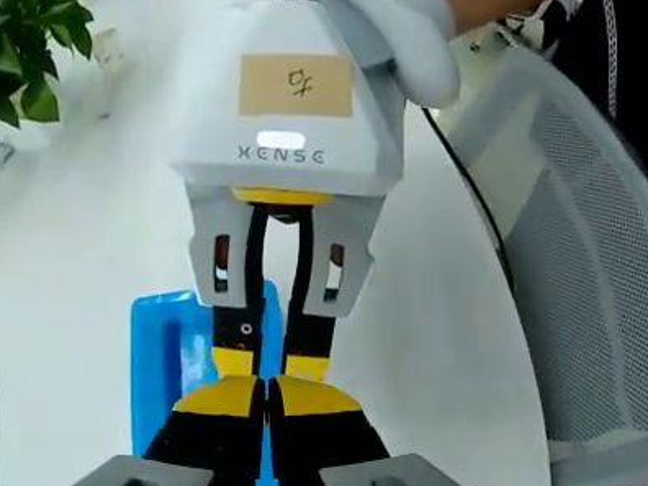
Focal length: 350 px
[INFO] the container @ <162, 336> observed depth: 28.0 centimetres
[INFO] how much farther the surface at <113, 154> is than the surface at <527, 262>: 6.6 centimetres
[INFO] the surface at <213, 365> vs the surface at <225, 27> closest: The surface at <225, 27>
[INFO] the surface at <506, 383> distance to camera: 26.5 centimetres
